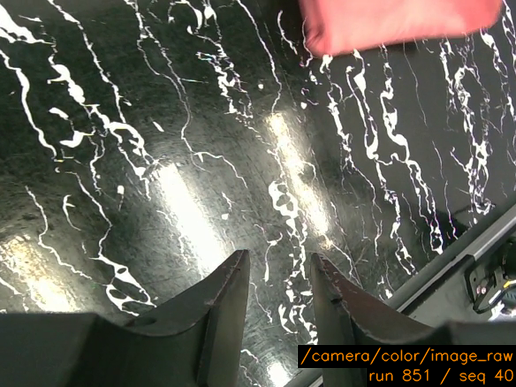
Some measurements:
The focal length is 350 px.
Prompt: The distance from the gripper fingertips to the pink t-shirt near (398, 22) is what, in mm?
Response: 303 millimetres, roughly.

